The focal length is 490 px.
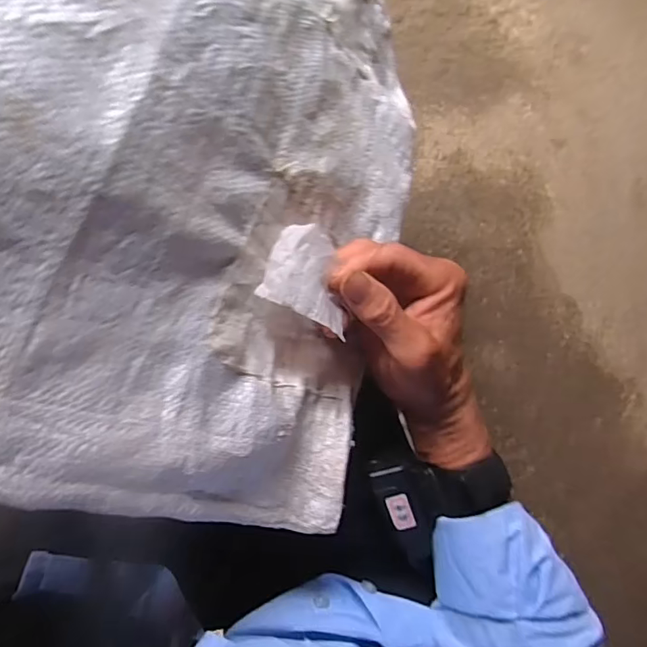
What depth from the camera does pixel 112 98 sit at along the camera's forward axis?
0.648ft

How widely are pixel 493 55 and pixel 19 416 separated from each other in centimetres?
91.0

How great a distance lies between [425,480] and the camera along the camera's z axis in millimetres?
363

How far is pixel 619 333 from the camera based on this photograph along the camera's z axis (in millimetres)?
824

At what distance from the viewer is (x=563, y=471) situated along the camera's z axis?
796 mm

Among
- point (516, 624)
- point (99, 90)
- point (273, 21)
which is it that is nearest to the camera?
point (99, 90)

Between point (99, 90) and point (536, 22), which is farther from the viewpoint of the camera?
point (536, 22)

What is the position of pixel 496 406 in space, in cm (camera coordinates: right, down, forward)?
(26.1, 12.5, 79.2)

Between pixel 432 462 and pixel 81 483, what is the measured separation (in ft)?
0.769

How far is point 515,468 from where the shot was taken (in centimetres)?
78.8

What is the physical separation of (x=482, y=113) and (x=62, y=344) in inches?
31.84

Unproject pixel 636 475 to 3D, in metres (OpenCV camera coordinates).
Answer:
(0.472, 0.229, 0.811)

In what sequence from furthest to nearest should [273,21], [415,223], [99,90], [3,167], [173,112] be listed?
[415,223] → [273,21] → [173,112] → [99,90] → [3,167]

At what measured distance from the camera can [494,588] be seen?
1.101 ft

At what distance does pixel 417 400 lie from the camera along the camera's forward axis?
1.089 feet

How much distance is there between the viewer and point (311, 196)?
1.032 ft

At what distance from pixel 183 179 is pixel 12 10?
9.2 centimetres

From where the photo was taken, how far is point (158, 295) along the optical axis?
0.234 m

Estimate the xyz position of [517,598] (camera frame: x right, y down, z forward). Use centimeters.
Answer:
(12.0, 17.1, 33.3)

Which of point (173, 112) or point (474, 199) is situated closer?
point (173, 112)

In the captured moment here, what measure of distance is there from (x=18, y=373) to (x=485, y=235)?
2.441 feet

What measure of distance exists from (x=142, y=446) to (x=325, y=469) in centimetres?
12.7

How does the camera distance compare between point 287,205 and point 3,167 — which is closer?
point 3,167
